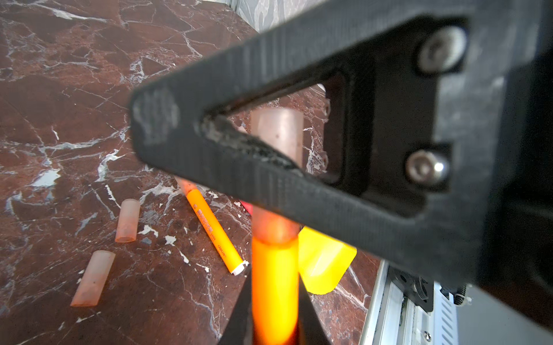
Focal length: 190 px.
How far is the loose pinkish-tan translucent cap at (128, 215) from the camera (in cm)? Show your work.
Real size ≈ 3.9 cm
Edge pixels: (125, 242), (131, 199)
Size in the image = √((131 - 125)² + (242 - 199)²) = 43 px
Distance = focal length · real size / size in the image = 190 · 3.9 / 43 = 17.2 cm
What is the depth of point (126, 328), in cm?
15.2
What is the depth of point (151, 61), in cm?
33.0
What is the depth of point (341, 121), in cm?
7.1
